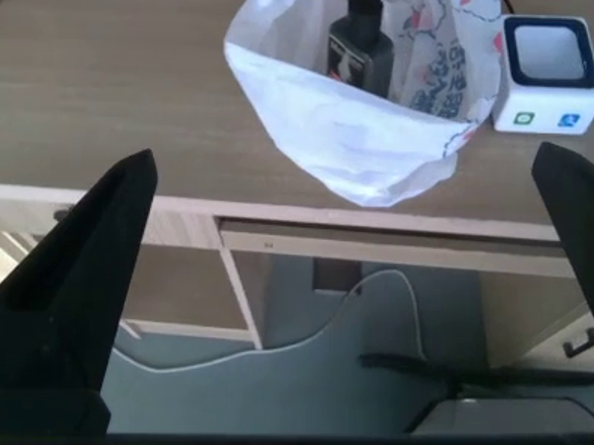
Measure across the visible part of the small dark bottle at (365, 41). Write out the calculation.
Actual size ≈ 5.9 cm
Opposite edges: (329, 36), (391, 45)
Apparent size = sqrt((391 - 329)^2 + (45 - 36)^2) = 63 px
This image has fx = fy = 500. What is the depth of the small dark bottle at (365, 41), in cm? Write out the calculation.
Depth = focal length * actual size / apparent size = 500 * 5.9 / 63 = 46.8 cm
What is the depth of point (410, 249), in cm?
56.5
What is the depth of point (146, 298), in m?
1.047
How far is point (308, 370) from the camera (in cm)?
107.0
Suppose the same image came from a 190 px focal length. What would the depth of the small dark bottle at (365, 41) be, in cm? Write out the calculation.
Depth = focal length * actual size / apparent size = 190 * 5.9 / 63 = 17.8 cm
